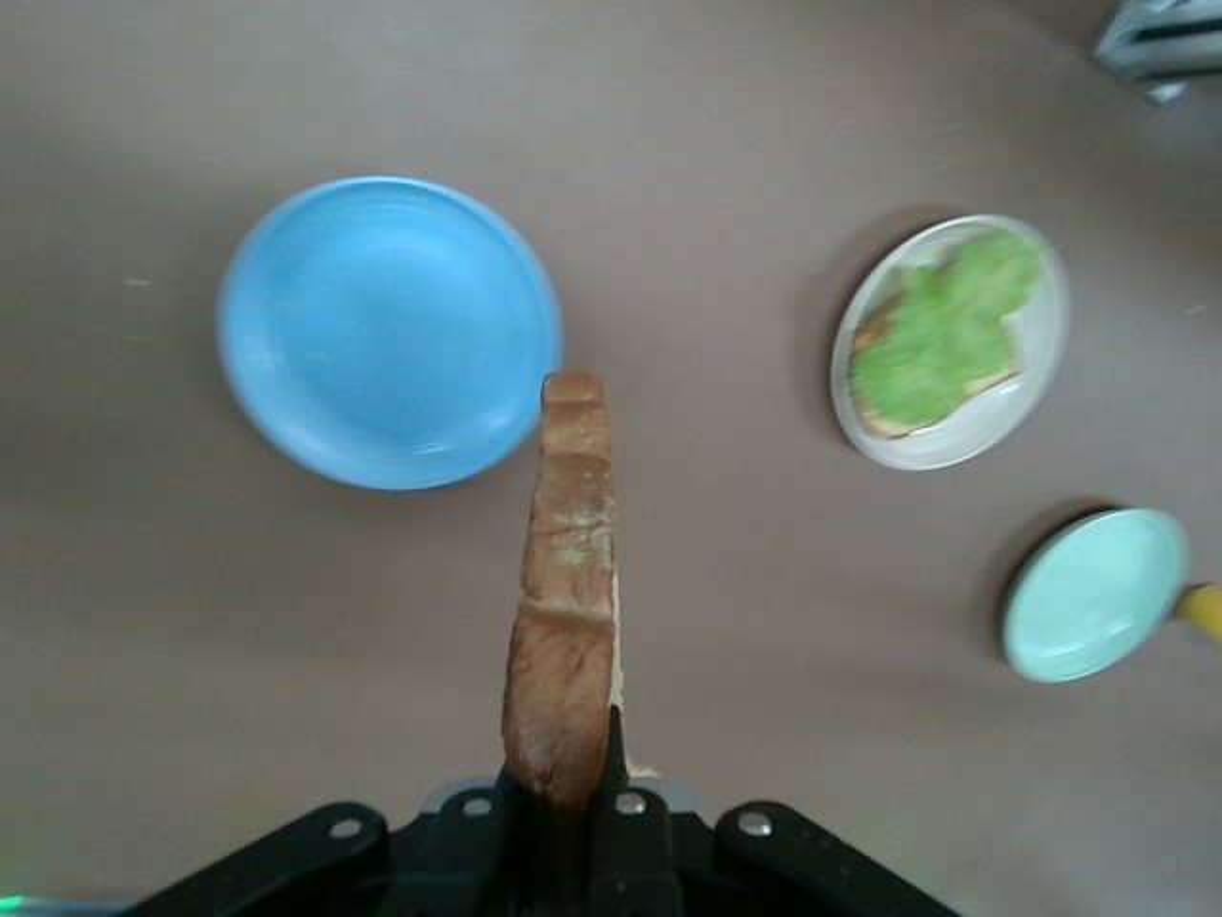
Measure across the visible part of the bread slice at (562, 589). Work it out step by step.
Physical size ≈ 1.9 cm
Edge pixels: (522, 584), (616, 596)
Size in pixels = √((616 - 522)² + (596 - 584)²) = 95 px
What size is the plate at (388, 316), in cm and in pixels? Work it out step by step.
Physical size ≈ 20.6 cm
Edge pixels: (218, 332), (560, 332)
Size in pixels = 560 - 218 = 342 px
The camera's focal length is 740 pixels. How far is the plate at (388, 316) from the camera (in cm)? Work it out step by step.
Depth = focal length · physical size / size in pixels = 740 · 20.6 / 342 = 44.6 cm
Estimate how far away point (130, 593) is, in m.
0.504
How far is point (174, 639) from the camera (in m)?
0.526
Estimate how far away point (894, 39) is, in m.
0.489
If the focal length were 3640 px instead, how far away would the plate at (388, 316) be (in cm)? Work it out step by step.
Depth = focal length · physical size / size in pixels = 3640 · 20.6 / 342 = 219.3 cm
